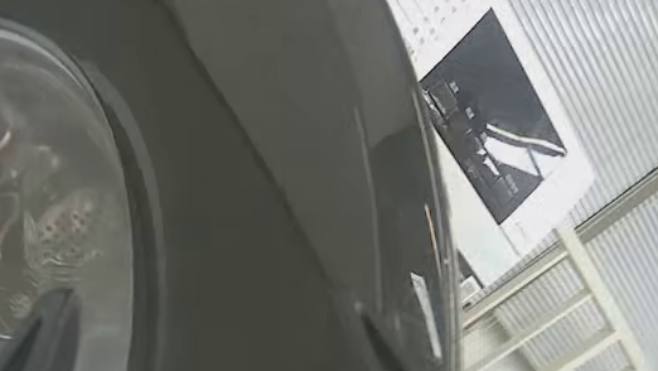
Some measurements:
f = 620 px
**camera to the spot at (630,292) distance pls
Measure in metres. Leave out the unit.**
1.75

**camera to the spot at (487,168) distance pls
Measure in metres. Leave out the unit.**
0.53

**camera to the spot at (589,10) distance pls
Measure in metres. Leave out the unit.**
1.43

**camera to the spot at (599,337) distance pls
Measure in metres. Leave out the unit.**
1.78

